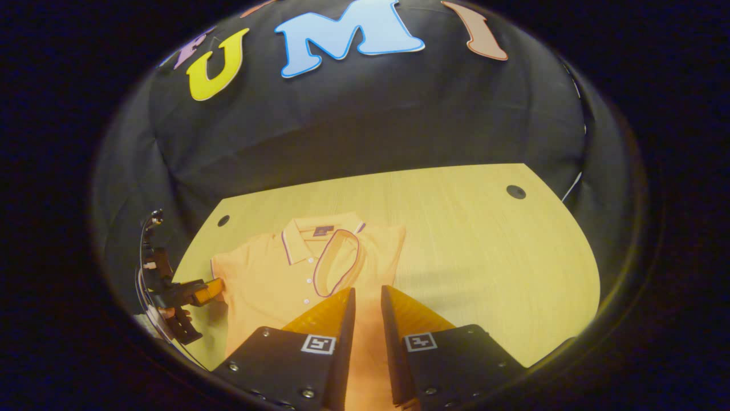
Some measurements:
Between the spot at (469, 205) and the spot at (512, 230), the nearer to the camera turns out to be the spot at (512, 230).
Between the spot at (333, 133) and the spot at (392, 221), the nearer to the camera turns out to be the spot at (392, 221).
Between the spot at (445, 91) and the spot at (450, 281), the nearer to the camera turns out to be the spot at (450, 281).
